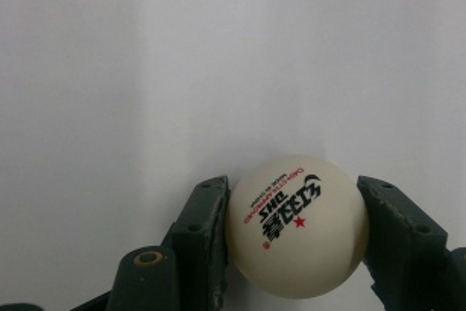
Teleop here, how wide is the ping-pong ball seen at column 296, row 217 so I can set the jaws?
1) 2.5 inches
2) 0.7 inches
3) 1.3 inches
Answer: 3
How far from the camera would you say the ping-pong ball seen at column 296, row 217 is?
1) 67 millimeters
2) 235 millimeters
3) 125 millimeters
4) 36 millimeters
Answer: 1
